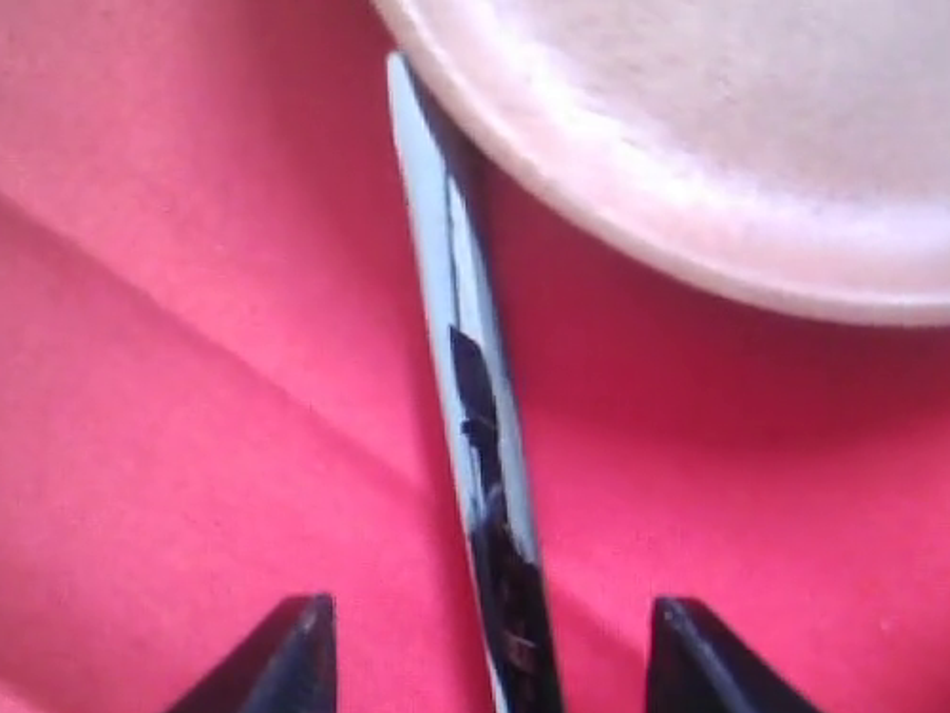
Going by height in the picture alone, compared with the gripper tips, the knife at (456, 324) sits higher.
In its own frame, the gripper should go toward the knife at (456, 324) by 0.6 centimeters left and 3.9 centimeters up.
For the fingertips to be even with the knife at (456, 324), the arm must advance 2.1 centimeters.
